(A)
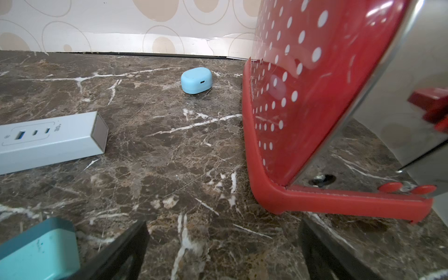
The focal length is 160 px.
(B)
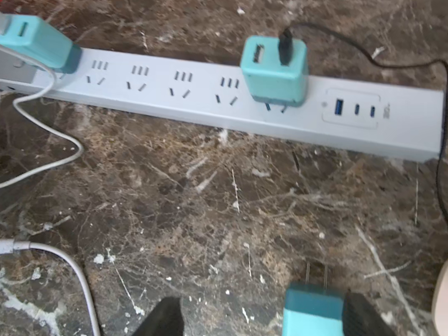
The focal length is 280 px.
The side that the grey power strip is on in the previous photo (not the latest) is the left.
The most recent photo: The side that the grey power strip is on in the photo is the right.
